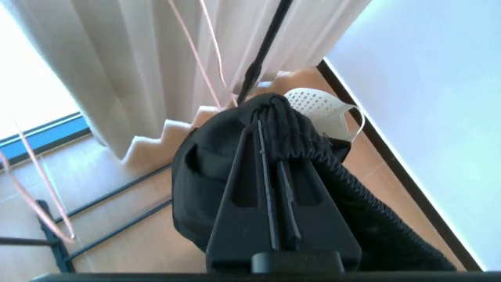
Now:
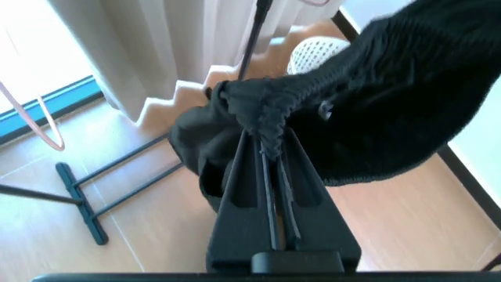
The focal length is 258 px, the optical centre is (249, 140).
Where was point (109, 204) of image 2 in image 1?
[85, 246]
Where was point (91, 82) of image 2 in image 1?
[79, 119]
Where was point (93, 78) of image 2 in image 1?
[80, 115]
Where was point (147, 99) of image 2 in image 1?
[135, 136]
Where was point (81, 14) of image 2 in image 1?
[77, 69]
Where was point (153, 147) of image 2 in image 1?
[138, 186]
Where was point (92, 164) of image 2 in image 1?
[72, 202]
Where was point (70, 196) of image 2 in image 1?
[44, 237]
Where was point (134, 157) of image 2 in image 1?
[116, 195]
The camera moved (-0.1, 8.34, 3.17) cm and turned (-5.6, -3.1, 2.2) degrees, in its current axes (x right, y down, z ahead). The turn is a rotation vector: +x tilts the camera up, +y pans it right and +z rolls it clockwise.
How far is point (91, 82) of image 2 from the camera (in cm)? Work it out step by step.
Same point in image 1: (79, 119)
Lens distortion: small
With the camera's turn undone = (79, 119) rotated by (5.6, 3.1, -2.2) degrees = (95, 101)
Parallax in y = 101 − 82 = 19 px
Pixels from centre = 101 − 140 = -39 px
Depth = (focal length × move down − pixels from centre × move ahead) / parallax = (258 × 8.34 − (-39) × 3.17) / 19 = (2151.72 − (-123.63)) / 19 = 2275.35 / 19 = 119.8 cm
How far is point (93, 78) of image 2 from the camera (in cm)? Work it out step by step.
Same point in image 1: (80, 115)
Lens distortion: small
With the camera's turn undone = (80, 115) rotated by (5.6, 3.1, -2.2) degrees = (96, 97)
Parallax in y = 97 − 78 = 19 px
Pixels from centre = 97 − 140 = -43 px
Depth = (focal length × move down − pixels from centre × move ahead) / parallax = (258 × 8.34 − (-43) × 3.17) / 19 = (2151.72 − (-136.31)) / 19 = 2288.03 / 19 = 120.4 cm
